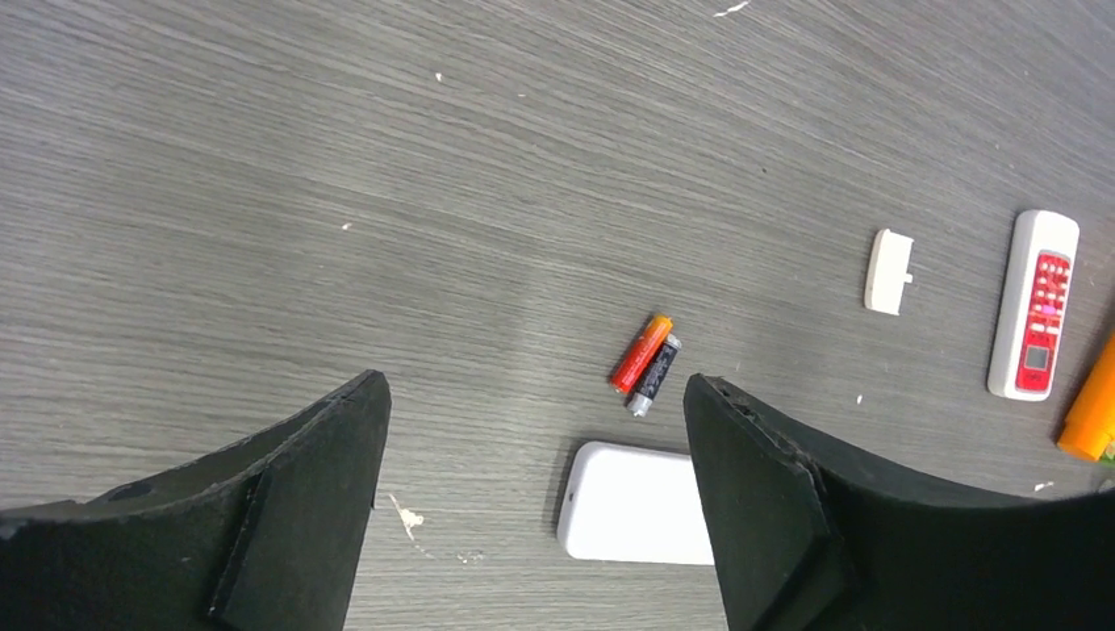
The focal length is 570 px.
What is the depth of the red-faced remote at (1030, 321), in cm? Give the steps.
Actual span ≈ 13.4 cm
Opposite edges: (1016, 400), (1050, 211)
Apparent span = √((1050 - 1016)² + (400 - 211)²) = 192 px
Distance = focal length × actual span / apparent span = 570 × 13.4 / 192 = 39.8 cm
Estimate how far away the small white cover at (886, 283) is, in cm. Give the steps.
Actual span ≈ 4.9 cm
Opposite edges: (881, 311), (897, 234)
Apparent span = √((897 - 881)² + (311 - 234)²) = 79 px
Distance = focal length × actual span / apparent span = 570 × 4.9 / 79 = 35.4 cm
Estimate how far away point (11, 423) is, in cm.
18.9
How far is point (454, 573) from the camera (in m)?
0.257
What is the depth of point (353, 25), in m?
0.219
